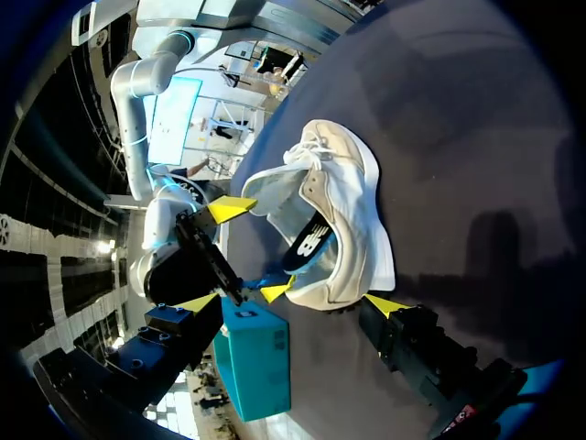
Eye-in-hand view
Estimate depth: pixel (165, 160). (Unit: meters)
1.655 meters.
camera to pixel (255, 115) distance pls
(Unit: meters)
Close to 3.103 meters.
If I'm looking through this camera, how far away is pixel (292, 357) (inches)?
Somewhere near 14.8 inches.
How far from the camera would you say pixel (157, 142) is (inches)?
60.9 inches or so.
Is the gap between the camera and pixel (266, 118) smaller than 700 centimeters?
Yes.
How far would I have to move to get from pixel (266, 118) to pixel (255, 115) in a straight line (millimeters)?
Roughly 283 millimeters in a straight line.
